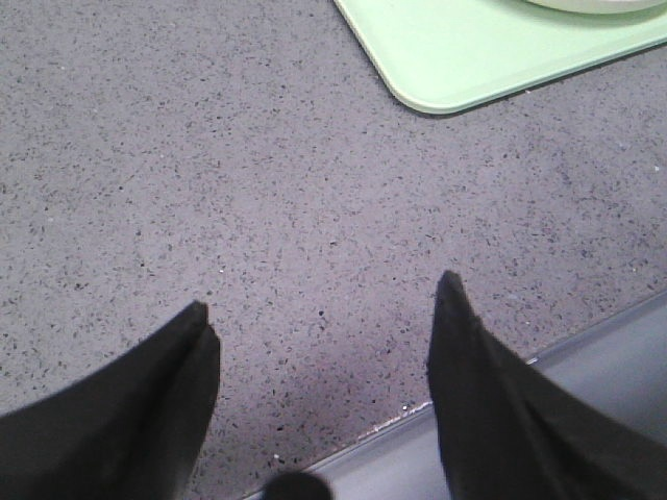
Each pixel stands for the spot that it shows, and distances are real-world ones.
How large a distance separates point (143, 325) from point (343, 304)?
0.103m

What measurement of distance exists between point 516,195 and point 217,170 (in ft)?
0.592

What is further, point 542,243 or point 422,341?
point 542,243

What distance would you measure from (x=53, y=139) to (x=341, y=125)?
176 mm

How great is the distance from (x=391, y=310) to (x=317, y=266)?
47 mm

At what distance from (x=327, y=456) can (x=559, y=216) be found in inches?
7.38

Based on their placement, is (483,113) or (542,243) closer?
(542,243)

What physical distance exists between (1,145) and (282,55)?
0.185 m

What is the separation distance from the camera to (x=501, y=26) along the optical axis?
1.236 ft

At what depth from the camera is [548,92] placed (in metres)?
0.349

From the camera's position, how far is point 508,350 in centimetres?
9.2

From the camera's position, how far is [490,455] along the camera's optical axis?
0.284 feet

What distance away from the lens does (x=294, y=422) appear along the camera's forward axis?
24.2 cm

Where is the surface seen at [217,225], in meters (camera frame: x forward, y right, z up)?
(0.291, -0.067, 0.001)

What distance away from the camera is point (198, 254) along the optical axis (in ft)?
0.924

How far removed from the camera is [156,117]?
32.6 cm

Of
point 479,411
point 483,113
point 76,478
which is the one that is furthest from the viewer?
point 483,113

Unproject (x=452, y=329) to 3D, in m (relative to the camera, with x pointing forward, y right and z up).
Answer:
(0.108, 0.025, -0.022)

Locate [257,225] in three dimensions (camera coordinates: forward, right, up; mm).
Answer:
(292, -44, 1)

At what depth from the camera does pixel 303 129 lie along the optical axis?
326 millimetres

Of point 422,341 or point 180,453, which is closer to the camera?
point 180,453

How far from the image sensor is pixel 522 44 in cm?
36.9

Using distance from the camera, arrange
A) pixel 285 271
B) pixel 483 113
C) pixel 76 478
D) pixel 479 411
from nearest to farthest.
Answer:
pixel 76 478 < pixel 479 411 < pixel 285 271 < pixel 483 113
